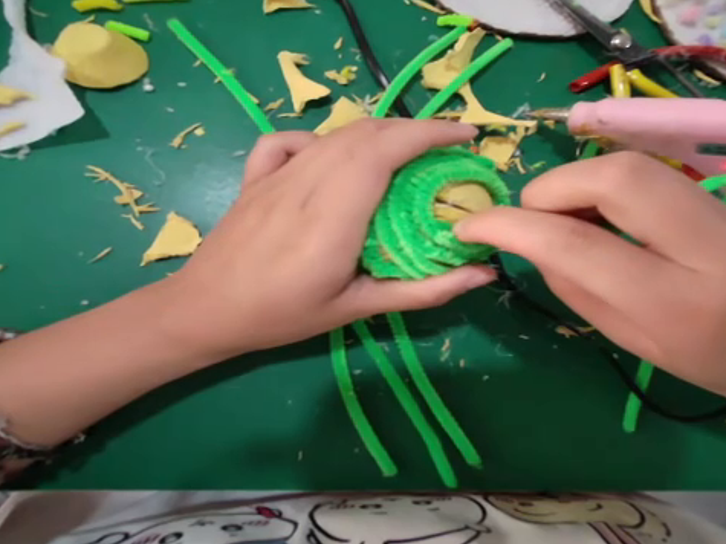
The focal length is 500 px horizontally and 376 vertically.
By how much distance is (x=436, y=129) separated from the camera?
0.463ft

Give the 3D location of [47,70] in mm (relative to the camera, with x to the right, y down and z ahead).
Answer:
(-138, -118, 221)

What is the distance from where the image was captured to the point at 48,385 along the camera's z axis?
0.17 m

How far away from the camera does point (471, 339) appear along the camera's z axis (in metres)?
0.23

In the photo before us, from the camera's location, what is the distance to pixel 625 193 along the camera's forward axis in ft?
0.34

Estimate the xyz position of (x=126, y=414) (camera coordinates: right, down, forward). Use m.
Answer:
(-0.096, 0.077, 0.221)

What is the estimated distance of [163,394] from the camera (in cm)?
22.2

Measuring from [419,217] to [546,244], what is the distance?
0.135 feet

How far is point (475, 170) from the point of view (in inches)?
6.06

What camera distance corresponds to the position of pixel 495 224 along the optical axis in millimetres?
125

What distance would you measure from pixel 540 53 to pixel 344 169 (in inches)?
7.54

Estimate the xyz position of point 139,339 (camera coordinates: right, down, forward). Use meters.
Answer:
(-0.071, 0.028, 0.171)

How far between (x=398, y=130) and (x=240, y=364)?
148 mm

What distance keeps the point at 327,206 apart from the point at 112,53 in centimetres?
16.3

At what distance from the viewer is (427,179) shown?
0.467 ft

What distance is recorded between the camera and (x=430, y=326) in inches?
9.02
